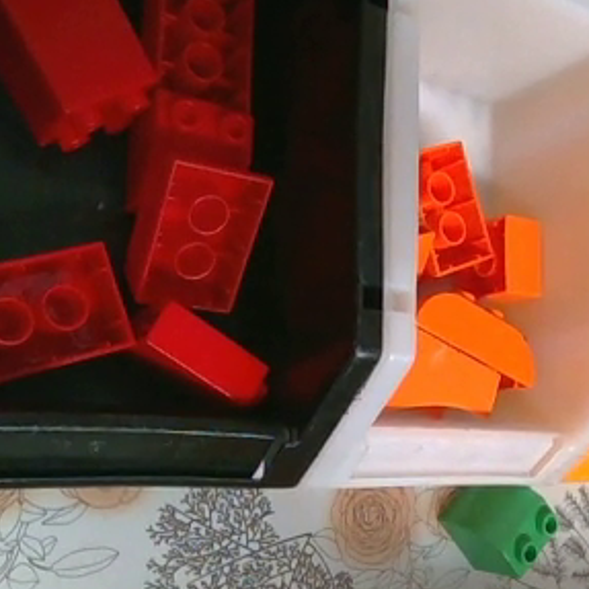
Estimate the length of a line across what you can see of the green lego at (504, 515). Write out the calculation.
Actual size: about 4.0 cm
Opposite edges: (464, 556), (531, 489)
Size in the image = sqrt((531 - 464)^2 + (556 - 489)^2) = 95 px
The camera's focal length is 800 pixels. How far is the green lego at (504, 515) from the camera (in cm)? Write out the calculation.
Depth = focal length * actual size / size in the image = 800 * 4.0 / 95 = 33.7 cm
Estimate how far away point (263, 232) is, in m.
0.273
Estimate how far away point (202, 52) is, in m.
0.255
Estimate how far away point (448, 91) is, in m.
0.344
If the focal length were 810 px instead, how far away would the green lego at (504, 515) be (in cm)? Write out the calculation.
Depth = focal length * actual size / size in the image = 810 * 4.0 / 95 = 34.1 cm
